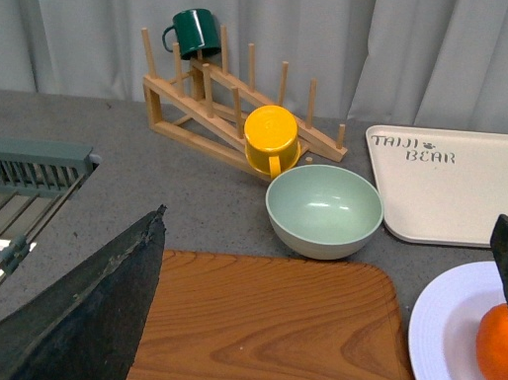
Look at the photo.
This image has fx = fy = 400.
Prompt: To center the plate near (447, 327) on the gripper's axis, what sideways and vertical motion is required?
Response: 14 cm right, then 26 cm down

Prompt: Tell me the along-axis distance from the gripper's tips to the plate.
Response: 16 cm

